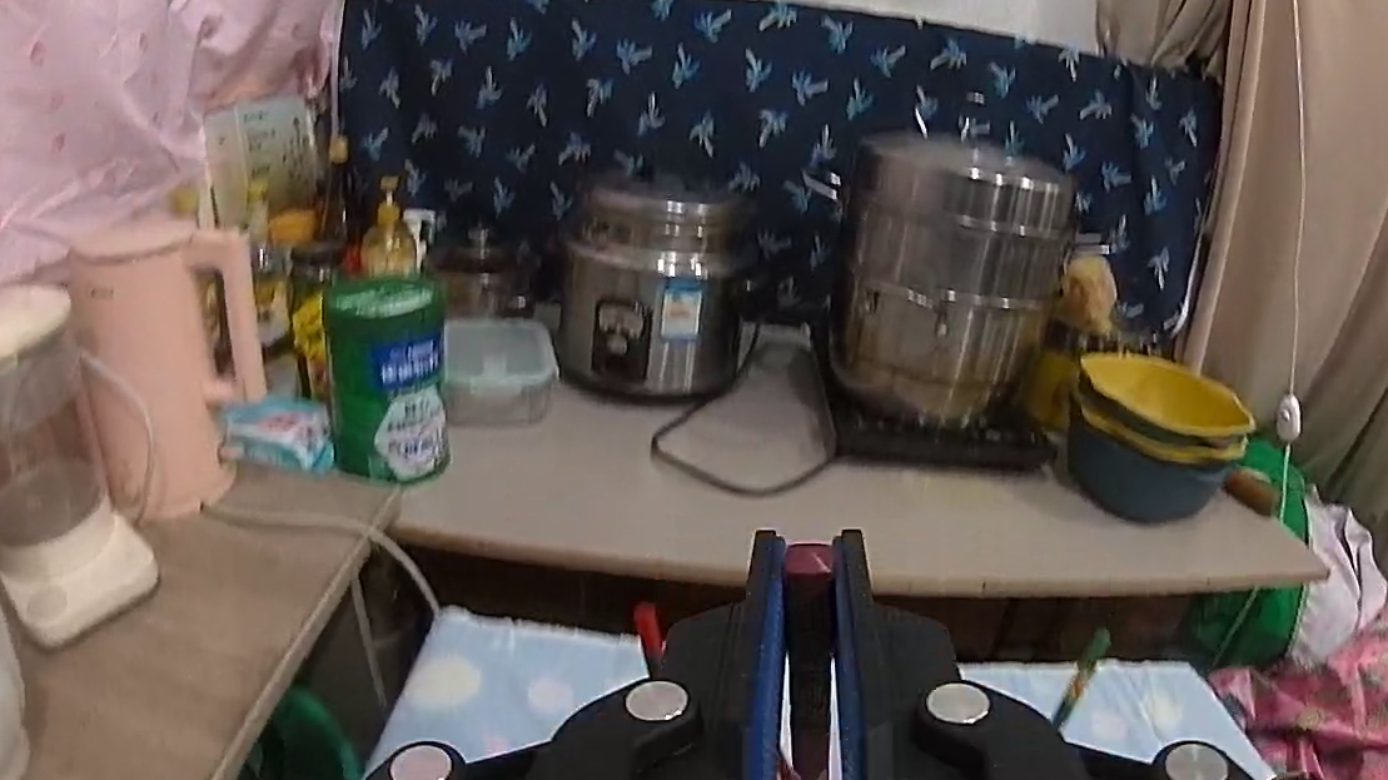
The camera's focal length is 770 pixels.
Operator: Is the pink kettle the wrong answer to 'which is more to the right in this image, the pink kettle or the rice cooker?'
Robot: yes
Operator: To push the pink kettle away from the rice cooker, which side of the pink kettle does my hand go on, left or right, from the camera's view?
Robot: right
